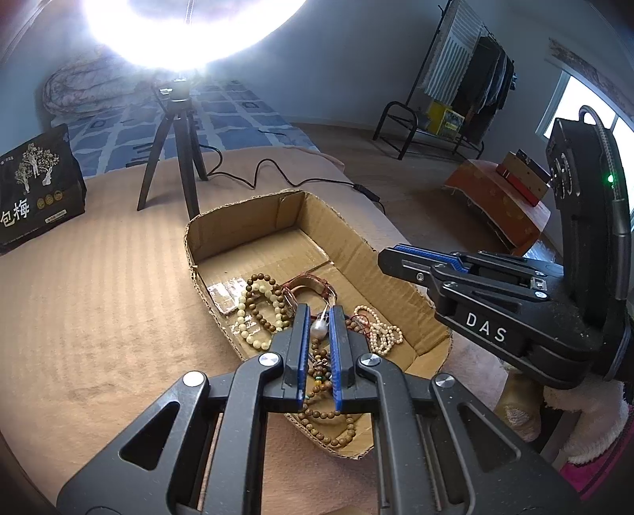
Q: Estimate the distance between the camera and the clothes rack at (468,79).
A: 1362 millimetres
Q: Based on this photo, what's the distance between the black tripod at (185,158) and the pearl earring at (319,328)?
A: 255 millimetres
Q: please estimate depth for the surface at (432,222)
A: 1148 millimetres
Q: How far back from the lens is the open cardboard box at (245,205)?
A: 268 millimetres
Q: How far into the scene is the brown strap at (313,283), counting from the camera?
A: 271 millimetres
Q: i need the depth for the pearl earring at (319,328)
A: 237 millimetres
Q: camera to the surface at (184,163) longer than camera to the surface at (472,83)? (Y/N)
A: N
Q: The surface at (400,96) and the black tripod at (185,158): which of them is farther from the lens?
A: The surface at (400,96)
